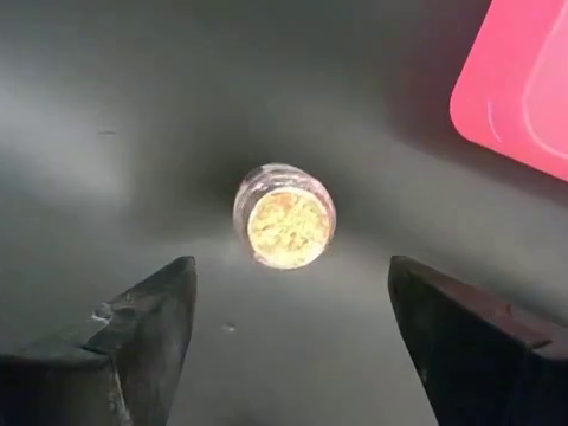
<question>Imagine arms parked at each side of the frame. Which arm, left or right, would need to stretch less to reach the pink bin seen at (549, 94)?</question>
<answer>Right.</answer>
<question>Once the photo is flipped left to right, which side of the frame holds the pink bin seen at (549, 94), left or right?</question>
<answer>Left.</answer>
